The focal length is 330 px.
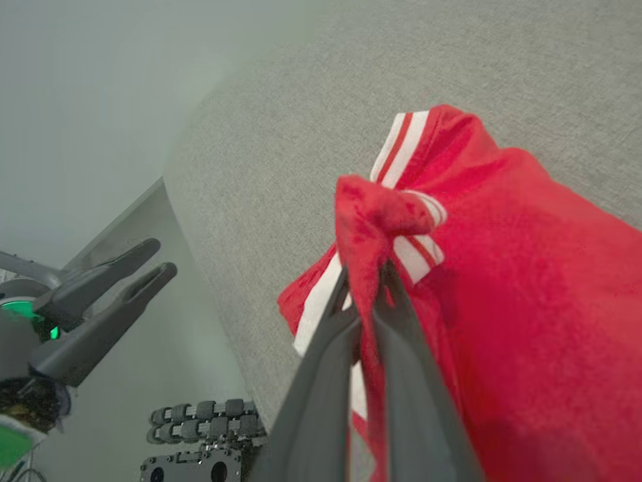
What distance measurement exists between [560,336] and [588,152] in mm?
95

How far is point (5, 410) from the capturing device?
18.1cm

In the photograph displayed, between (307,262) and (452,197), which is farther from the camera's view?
(307,262)

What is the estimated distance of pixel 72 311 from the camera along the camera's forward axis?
0.792ft

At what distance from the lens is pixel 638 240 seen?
121mm

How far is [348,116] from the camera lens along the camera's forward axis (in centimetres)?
25.3

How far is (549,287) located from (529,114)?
4.09 inches

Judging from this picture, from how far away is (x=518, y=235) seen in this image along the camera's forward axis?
147mm

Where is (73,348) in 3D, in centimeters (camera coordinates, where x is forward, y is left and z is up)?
(19.6, 13.7, -6.0)

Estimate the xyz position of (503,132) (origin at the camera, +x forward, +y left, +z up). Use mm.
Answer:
(180, -106, 63)

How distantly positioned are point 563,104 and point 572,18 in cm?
8.0

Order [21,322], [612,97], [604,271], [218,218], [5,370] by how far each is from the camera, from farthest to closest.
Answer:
[218,218], [21,322], [5,370], [612,97], [604,271]

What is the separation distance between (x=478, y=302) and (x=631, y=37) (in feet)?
0.607

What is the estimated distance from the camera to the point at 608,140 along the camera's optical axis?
0.485 ft

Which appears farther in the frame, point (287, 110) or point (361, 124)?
point (287, 110)

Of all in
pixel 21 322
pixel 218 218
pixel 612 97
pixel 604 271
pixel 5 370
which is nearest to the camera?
pixel 604 271

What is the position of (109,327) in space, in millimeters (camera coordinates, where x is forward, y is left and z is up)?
(205, 123, -51)

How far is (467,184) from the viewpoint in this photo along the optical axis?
0.168 m

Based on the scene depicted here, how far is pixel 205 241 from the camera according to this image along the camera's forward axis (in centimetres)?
29.3

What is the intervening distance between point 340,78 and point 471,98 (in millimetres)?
122

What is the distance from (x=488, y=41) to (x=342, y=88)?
0.115 metres

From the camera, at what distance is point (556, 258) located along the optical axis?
0.136 metres
